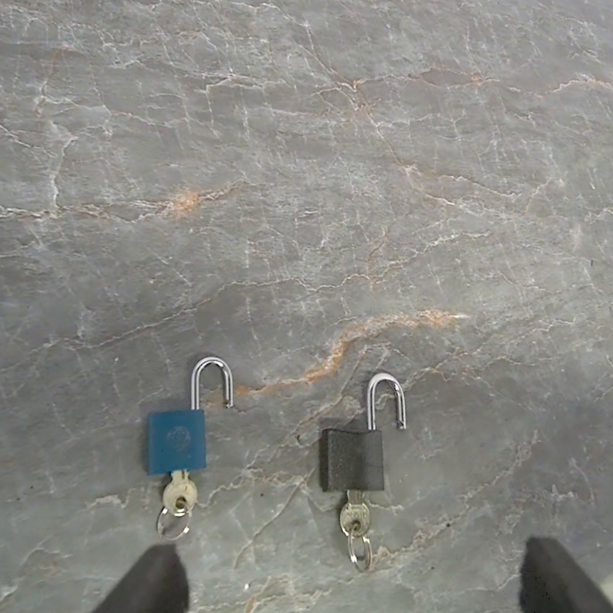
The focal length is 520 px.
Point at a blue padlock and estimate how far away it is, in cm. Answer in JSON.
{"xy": [176, 429], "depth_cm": 23.3}
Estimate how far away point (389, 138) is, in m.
0.366
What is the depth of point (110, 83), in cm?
28.8
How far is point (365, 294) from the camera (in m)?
0.313
